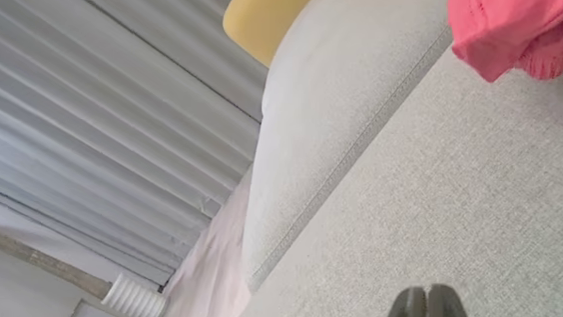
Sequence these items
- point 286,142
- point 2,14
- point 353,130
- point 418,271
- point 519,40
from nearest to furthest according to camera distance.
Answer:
1. point 519,40
2. point 418,271
3. point 353,130
4. point 286,142
5. point 2,14

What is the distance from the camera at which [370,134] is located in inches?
26.46

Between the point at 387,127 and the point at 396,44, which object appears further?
the point at 396,44

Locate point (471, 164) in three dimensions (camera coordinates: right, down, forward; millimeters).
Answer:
(99, 1, 253)

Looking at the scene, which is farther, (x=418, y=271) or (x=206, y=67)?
(x=206, y=67)

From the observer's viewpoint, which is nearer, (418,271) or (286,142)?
(418,271)

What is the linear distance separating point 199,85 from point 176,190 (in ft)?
2.813

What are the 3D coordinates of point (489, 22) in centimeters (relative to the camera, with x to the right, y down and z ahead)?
(8.2, -5.6, 19.7)

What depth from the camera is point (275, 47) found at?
3.087 m

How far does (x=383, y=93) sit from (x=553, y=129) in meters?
0.464

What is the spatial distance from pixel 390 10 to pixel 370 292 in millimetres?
674

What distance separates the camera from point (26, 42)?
3.910 metres

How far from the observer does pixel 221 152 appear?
13.942 ft

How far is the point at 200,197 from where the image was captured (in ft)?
14.298

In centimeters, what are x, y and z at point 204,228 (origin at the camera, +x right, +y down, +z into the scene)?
(-63.7, 59.8, 443.9)

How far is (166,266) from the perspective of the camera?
4.538 m

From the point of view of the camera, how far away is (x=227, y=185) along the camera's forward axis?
4.342 m

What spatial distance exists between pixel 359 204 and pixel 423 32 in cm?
38.7

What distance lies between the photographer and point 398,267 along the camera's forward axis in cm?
25.4

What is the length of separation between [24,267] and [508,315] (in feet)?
13.426

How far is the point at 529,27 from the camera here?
182 mm

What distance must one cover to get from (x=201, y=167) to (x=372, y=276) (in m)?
4.058

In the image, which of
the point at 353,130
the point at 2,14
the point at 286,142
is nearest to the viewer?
the point at 353,130
